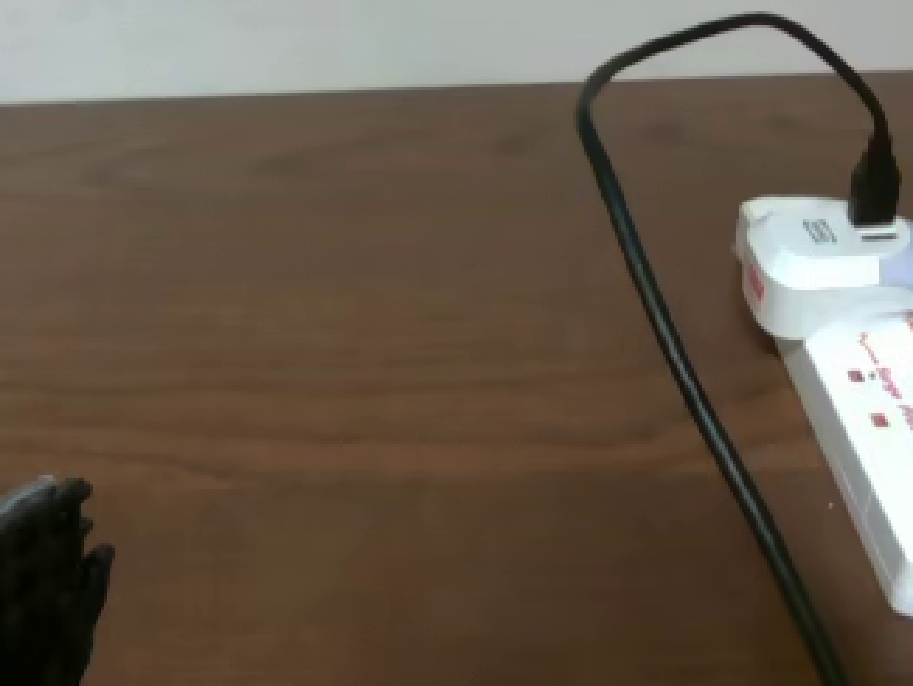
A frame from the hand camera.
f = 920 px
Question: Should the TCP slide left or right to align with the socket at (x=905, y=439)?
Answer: Right

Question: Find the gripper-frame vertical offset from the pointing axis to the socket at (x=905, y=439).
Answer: 4.6 inches down

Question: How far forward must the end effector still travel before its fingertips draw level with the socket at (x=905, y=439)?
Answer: ~6.7 inches

